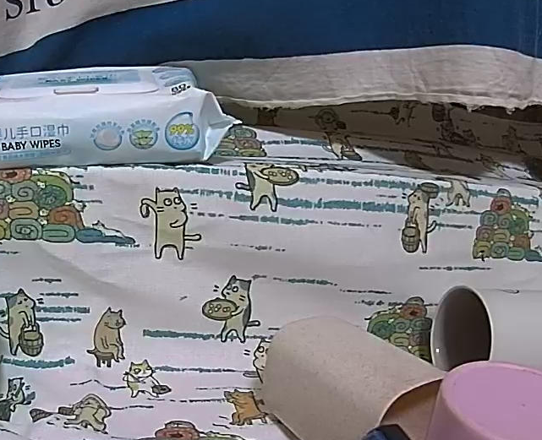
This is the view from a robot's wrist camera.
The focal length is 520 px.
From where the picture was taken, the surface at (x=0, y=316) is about 33 cm away.
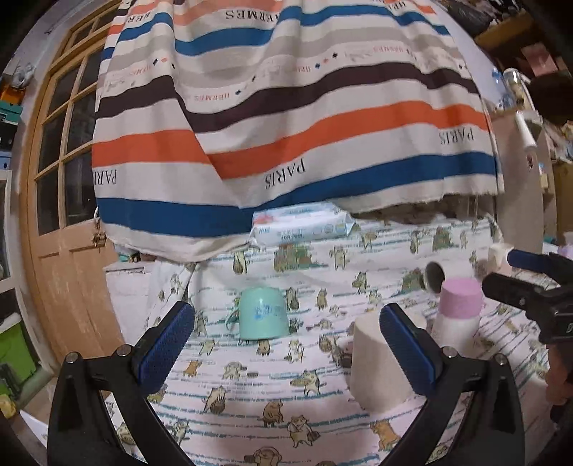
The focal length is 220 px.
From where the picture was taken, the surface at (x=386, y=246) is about 45 cm away.
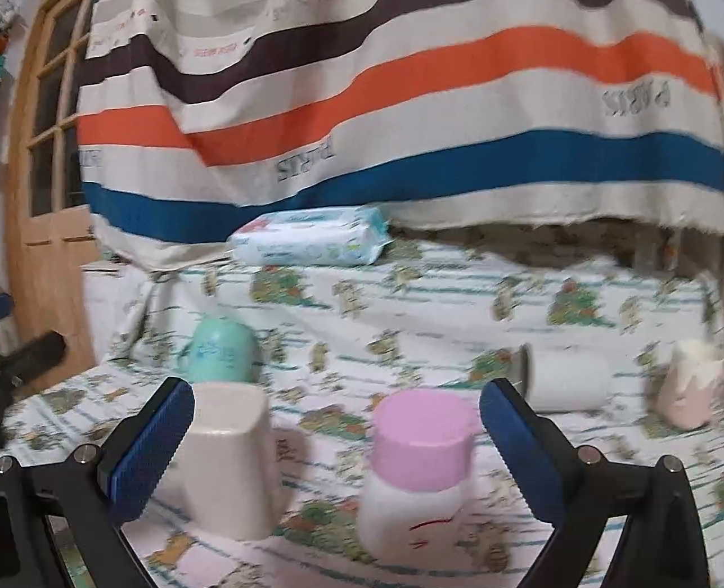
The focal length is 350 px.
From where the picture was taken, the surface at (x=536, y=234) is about 52 cm away.
